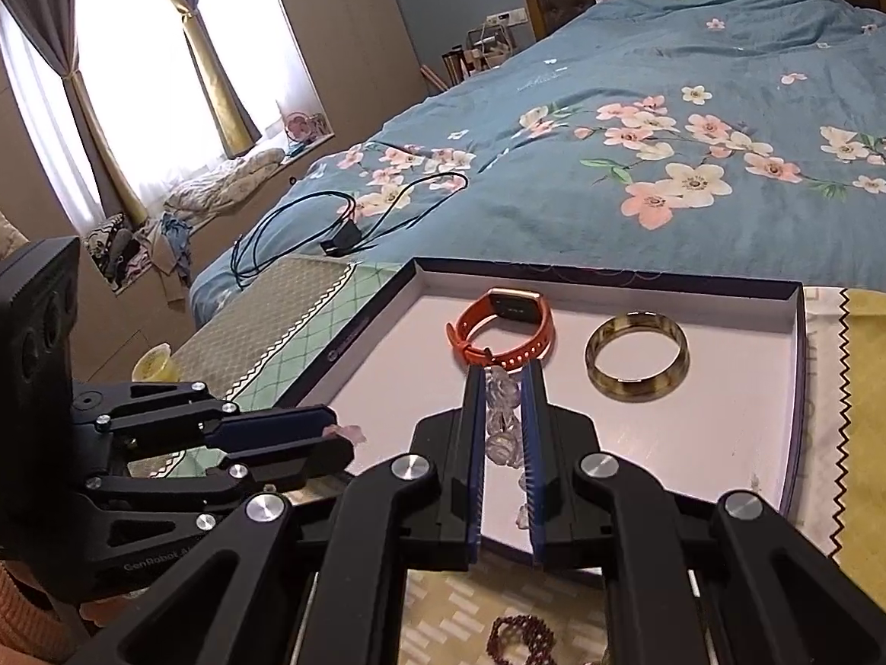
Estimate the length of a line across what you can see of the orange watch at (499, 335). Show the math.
Actual span ≈ 6.6 cm
Endpoints: (466, 363), (545, 298)
Apparent span = sqrt((545 - 466)^2 + (363 - 298)^2) = 102 px
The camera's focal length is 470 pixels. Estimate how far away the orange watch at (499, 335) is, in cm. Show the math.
Depth = focal length * actual span / apparent span = 470 * 6.6 / 102 = 30.4 cm
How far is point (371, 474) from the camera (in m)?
0.076
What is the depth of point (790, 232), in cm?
41.5
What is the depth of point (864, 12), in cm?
114.4
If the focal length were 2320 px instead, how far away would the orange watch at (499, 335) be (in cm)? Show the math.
Depth = focal length * actual span / apparent span = 2320 * 6.6 / 102 = 150.1 cm
